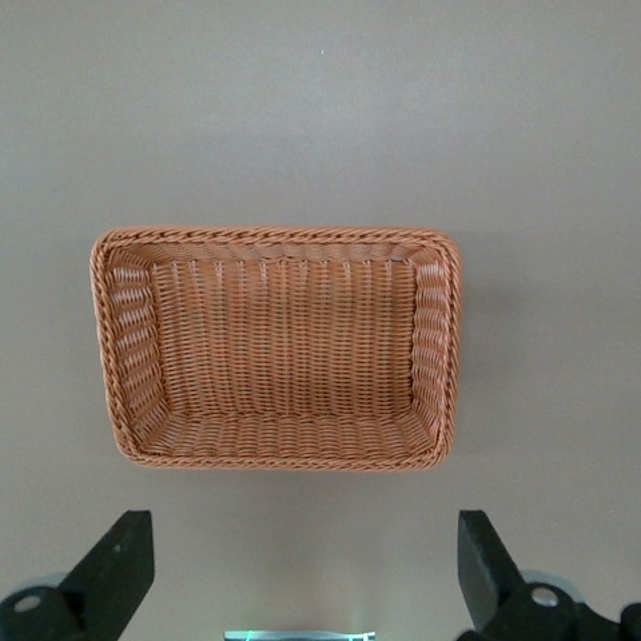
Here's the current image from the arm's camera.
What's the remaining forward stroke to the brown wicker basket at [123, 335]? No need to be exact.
34 cm from the fingertips.
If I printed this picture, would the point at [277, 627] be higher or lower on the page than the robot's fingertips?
The point at [277, 627] is lower in the picture.
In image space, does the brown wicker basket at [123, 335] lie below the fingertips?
No.
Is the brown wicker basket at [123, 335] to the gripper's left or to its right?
It's left for the brown wicker basket at [123, 335].
